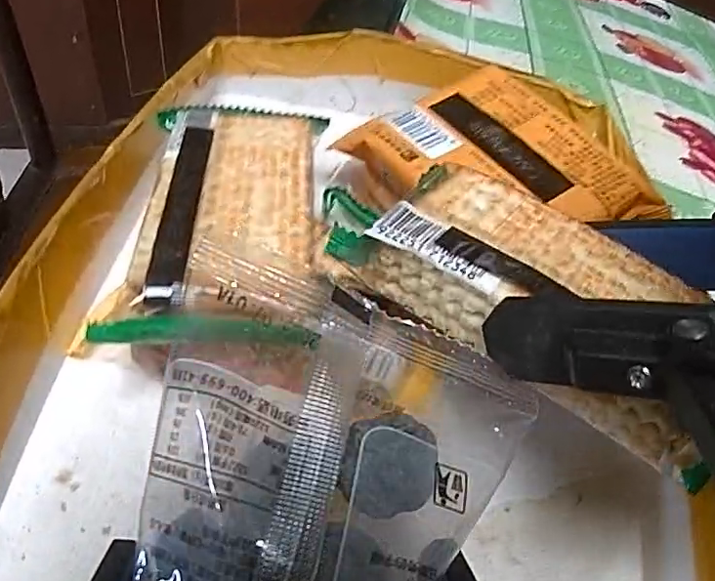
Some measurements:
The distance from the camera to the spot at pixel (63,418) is fifteen centimetres.
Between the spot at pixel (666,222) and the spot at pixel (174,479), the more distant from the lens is the spot at pixel (666,222).
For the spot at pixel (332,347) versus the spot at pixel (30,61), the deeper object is the spot at pixel (30,61).
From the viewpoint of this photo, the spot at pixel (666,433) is eleven centimetres away.
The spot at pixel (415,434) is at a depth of ten centimetres.
